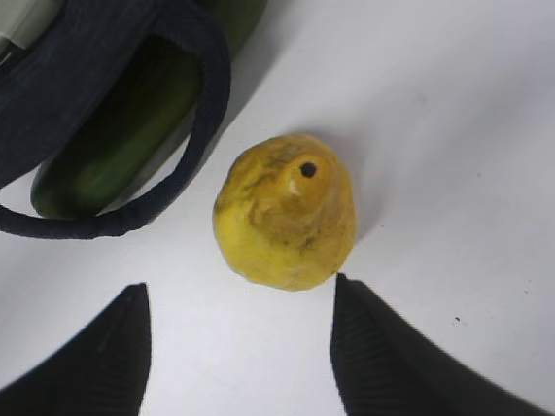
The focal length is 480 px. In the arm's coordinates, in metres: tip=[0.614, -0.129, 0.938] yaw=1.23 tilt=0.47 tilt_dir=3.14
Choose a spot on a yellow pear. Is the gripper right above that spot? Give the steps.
Yellow pear: at (284, 208)
Spot straight below the gripper: (272, 274)
Offset right in the picture ≈ 0.007 m
Offset up in the picture ≈ 0.029 m
Picture right, in the arm's axes = (cos(yaw), sin(yaw)) = (cos(1.23), sin(1.23)) = (0.334, 0.942)
Picture up, in the arm's axes = (-sin(yaw), cos(yaw)) = (-0.942, 0.334)
Move = offset right × picture right + offset up × picture up = 0.007 × (0.334, 0.942) + 0.029 × (-0.942, 0.334) = (-0.025, 0.016) m
Goal = tip + move = (0.614, -0.129) + (-0.025, 0.016) = (0.589, -0.113) m
Length of the move = √((-0.025)² + 0.016²) = 0.030 m
Lined up (within 0.02 m)? 0.030 ≥ 0.02, so no
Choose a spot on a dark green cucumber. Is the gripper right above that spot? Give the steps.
Dark green cucumber: at (152, 97)
Spot straight below the gripper: (272, 274)
Offset right in the picture ≈ -0.061 m
Offset up in the picture ≈ 0.086 m
Picture right, in the arm's axes = (cos(yaw), sin(yaw)) = (cos(1.23), sin(1.23)) = (0.334, 0.942)
Picture up, in the arm's axes = (-sin(yaw), cos(yaw)) = (-0.942, 0.334)
Move = offset right × picture right + offset up × picture up = -0.061 × (0.334, 0.942) + 0.086 × (-0.942, 0.334) = (-0.101, -0.029) m
Goal = tip + move = (0.614, -0.129) + (-0.101, -0.029) = (0.513, -0.158) m
Length of the move = √((-0.101)² + (-0.029)²) = 0.105 m
Lined up (within 0.02 m)? 0.105 ≥ 0.02, so no
